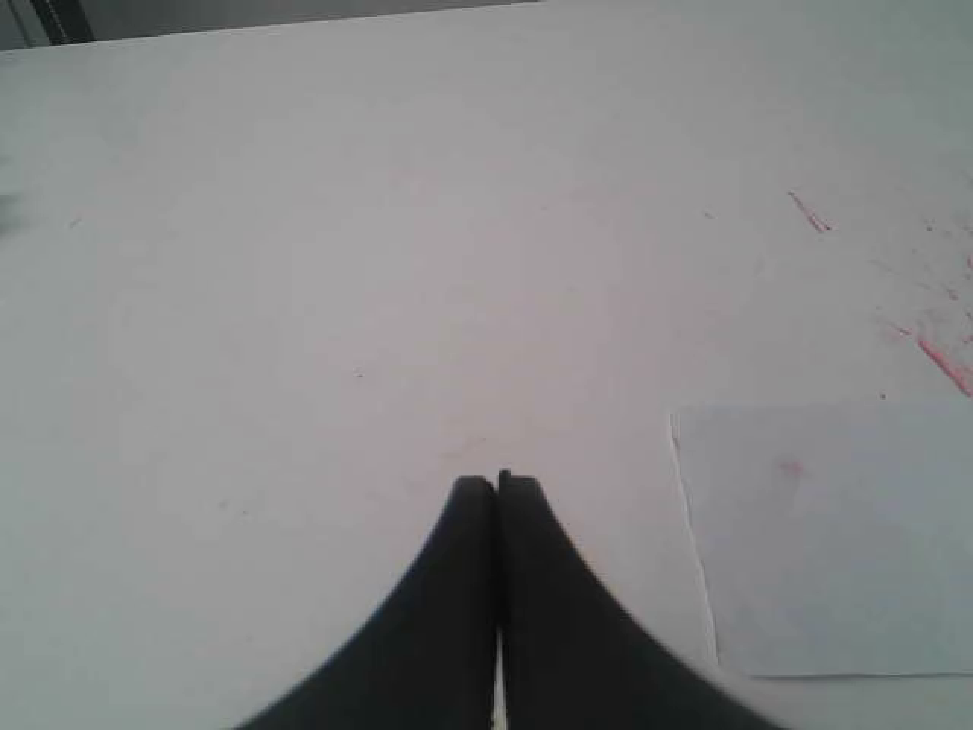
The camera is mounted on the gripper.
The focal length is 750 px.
(1) Is the gripper to the left of the white paper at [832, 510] in the image? (yes/no)
Solution: Yes
(2) Determine the axial distance between the fingertips and the white paper. Use a full sentence.
Solution: Moving straight along its axis, the tool tip reaches the level of the white paper after 12.4 centimeters.
